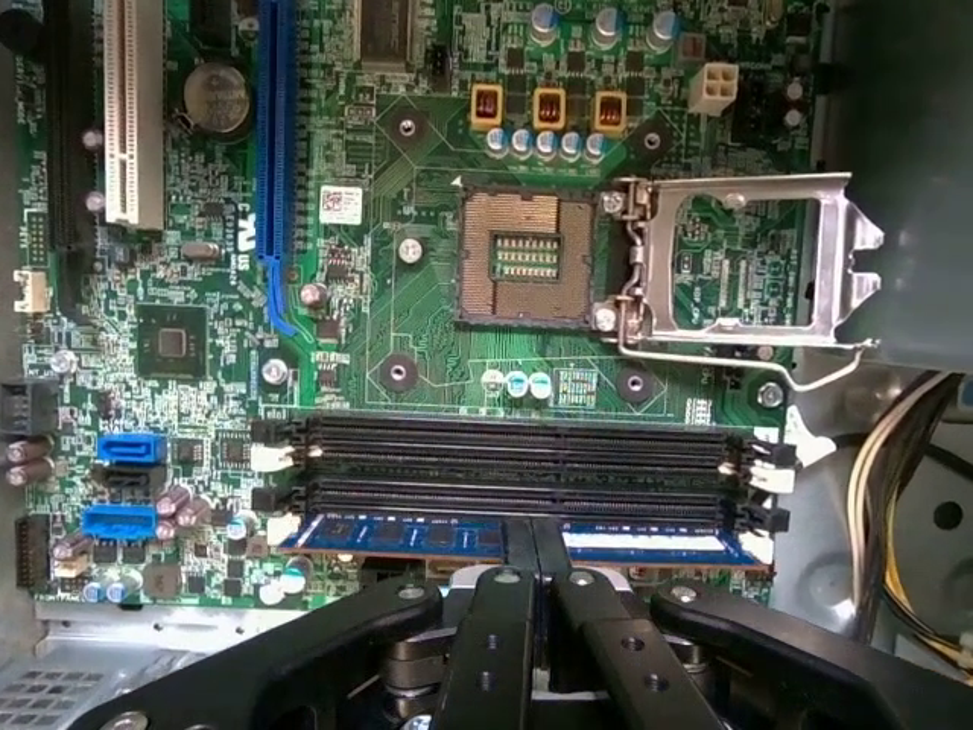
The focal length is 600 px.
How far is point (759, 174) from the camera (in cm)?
18.3
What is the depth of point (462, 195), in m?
0.183
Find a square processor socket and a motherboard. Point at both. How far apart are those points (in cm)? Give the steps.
Square processor socket: at (525, 242), depth ≈ 18.5 cm
Motherboard: at (326, 228), depth ≈ 18.5 cm
Offset in the image plane ≈ 6.1 cm
Depth offset = 18.5 − 18.5 = 0.0 cm
Total distance = √(offset in the image plane² + depth offset²) = √(6.1² + 0.0²) = 6.1 cm
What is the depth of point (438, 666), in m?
0.107
